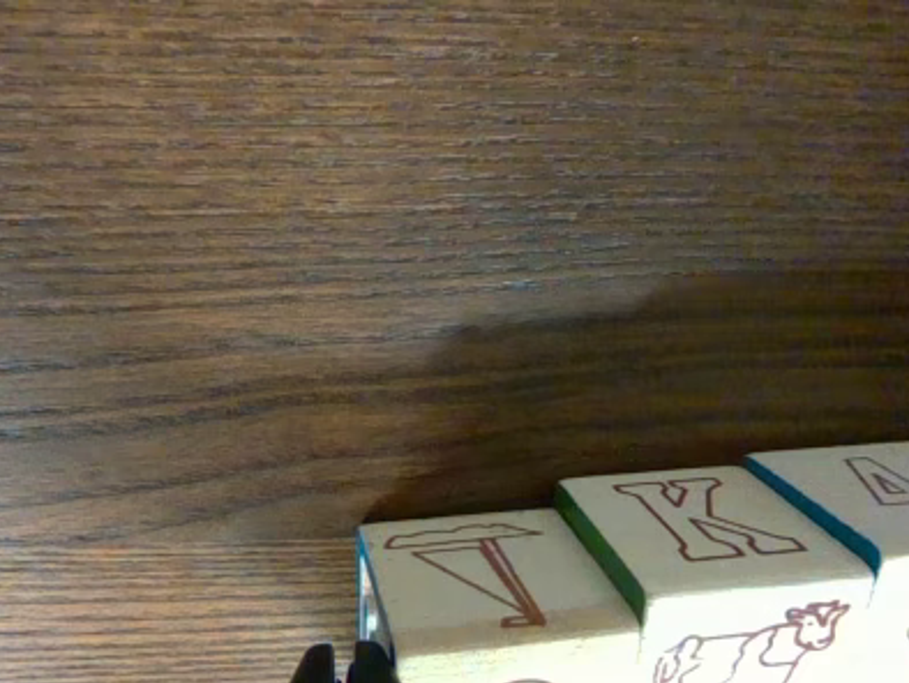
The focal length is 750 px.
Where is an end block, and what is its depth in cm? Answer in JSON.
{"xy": [501, 635], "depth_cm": 8.9}
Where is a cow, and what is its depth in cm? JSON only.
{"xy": [709, 605], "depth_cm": 9.0}
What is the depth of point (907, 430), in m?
0.125
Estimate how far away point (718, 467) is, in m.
0.121
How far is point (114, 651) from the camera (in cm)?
11.5
